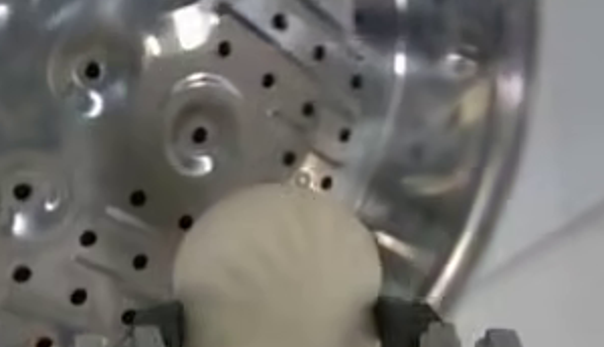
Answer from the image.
How far is point column 578, row 63 from where the picture was taken, in mm?
Answer:
about 621 mm
What's the camera's distance to point column 574, row 45, in mm?
Answer:
about 612 mm
Need depth of point column 560, row 79 from the camera. In mm, please.
Answer:
about 613 mm
the camera and point column 572, row 210 more than 2000 mm apart?
Answer:
no
I want to know how far point column 576, row 204 is from the camera. In mm, please.
Answer:
about 669 mm
Find the distance between point column 554, row 15 and the camera. In mm, please.
Answer:
about 589 mm
